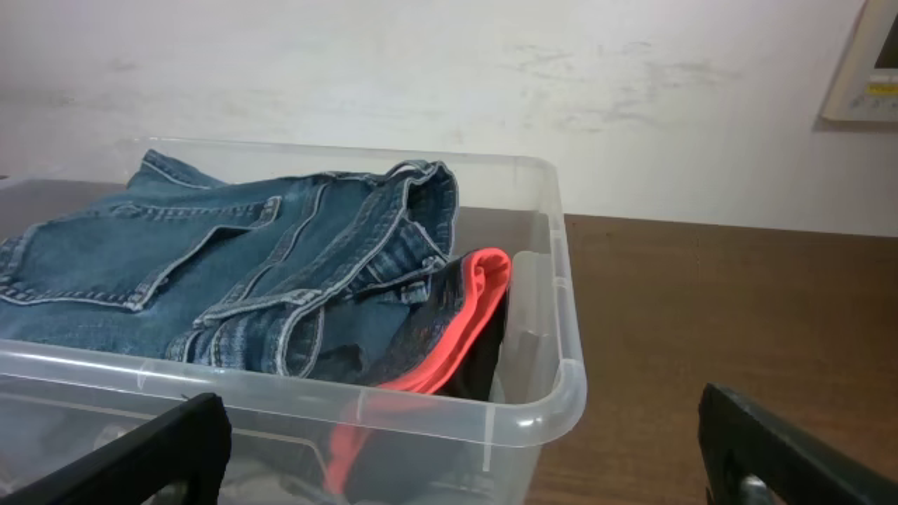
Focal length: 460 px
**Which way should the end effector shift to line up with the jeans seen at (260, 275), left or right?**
left

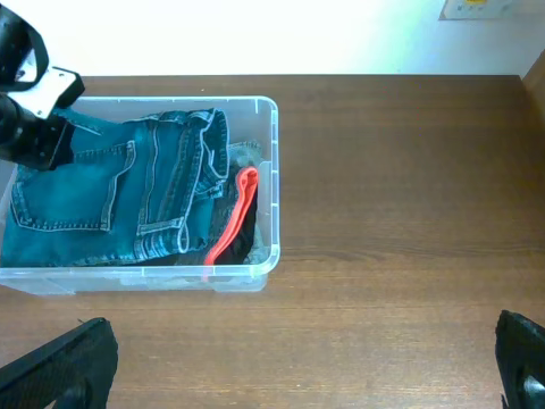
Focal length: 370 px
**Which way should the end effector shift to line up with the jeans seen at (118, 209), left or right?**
left

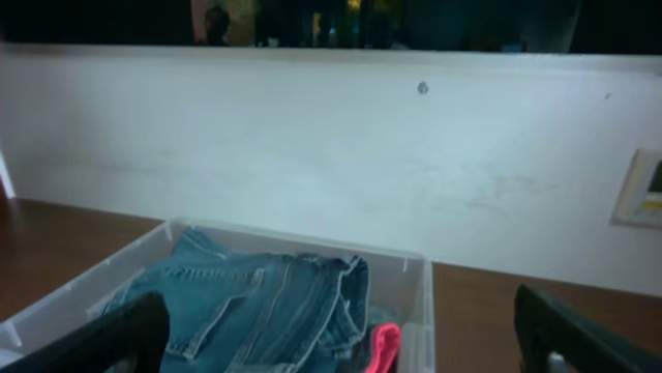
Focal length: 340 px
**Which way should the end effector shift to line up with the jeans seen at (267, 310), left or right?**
left

